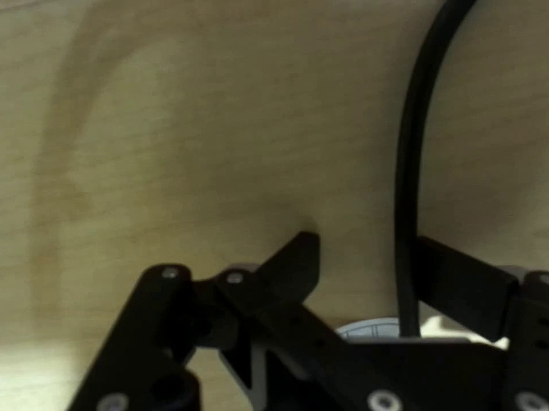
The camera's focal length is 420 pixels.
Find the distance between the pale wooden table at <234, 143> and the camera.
15 cm
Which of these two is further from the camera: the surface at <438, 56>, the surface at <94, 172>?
the surface at <94, 172>
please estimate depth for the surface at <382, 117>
14 cm
